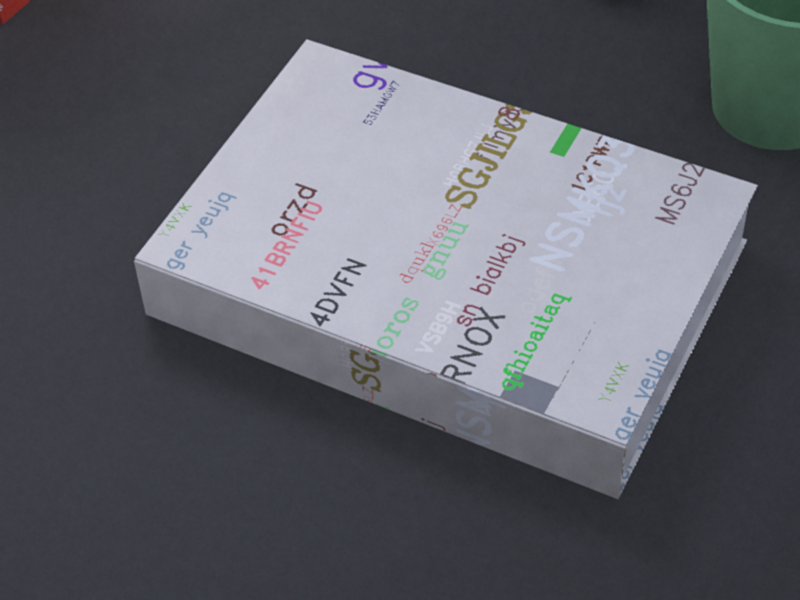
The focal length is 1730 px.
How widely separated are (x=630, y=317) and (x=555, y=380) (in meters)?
0.04

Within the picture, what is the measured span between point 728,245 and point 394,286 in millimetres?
140

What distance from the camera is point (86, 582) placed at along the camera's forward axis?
2.091 ft

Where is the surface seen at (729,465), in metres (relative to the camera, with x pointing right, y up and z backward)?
(0.126, -0.063, -0.662)

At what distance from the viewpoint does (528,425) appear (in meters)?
0.65

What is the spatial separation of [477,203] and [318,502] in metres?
0.14

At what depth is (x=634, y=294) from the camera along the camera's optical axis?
26.49 inches

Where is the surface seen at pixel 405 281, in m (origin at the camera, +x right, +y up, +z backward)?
(0.002, 0.007, -0.680)

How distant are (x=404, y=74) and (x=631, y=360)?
0.18m

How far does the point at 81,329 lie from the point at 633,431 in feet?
0.76

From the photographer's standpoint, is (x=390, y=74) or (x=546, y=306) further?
(x=390, y=74)

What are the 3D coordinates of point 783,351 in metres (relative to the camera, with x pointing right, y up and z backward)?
(0.154, -0.021, -0.697)

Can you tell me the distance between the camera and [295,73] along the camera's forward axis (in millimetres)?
759

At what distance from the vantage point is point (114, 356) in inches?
27.74

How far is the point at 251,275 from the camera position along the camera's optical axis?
685 mm

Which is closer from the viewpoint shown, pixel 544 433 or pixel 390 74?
pixel 544 433

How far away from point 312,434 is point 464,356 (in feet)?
0.23

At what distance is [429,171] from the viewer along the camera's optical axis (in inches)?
28.28

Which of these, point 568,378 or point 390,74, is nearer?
point 568,378

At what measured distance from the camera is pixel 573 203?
0.70 meters

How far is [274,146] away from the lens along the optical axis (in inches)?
28.75
